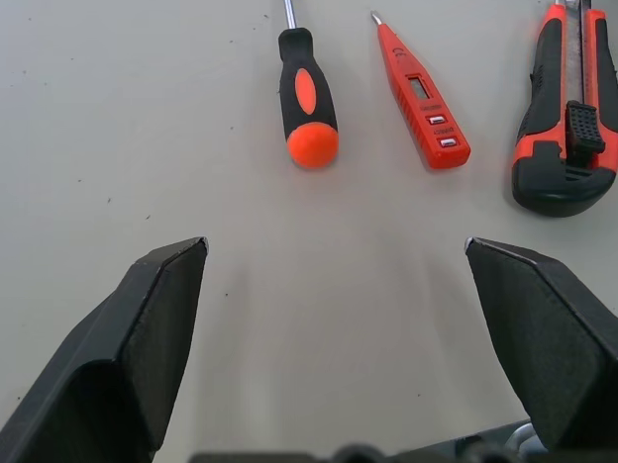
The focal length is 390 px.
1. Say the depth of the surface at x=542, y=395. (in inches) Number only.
2.8
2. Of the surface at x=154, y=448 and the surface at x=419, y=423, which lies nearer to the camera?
surface at x=154, y=448
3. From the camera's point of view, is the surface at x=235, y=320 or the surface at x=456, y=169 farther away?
surface at x=456, y=169
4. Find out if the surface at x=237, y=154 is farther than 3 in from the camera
Yes
